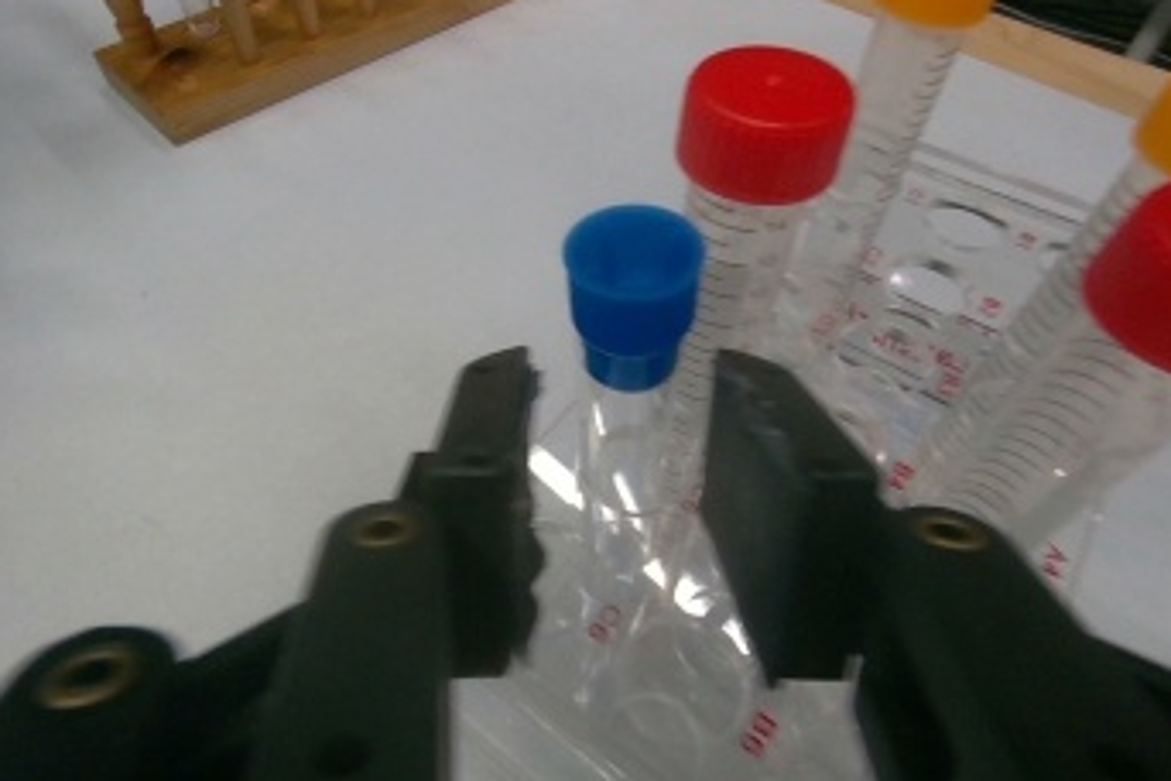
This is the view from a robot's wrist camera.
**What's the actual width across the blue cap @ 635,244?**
0.011 m

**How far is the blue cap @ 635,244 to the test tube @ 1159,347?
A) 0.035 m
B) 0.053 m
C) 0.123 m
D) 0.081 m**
B) 0.053 m

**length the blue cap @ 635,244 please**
0.019 m

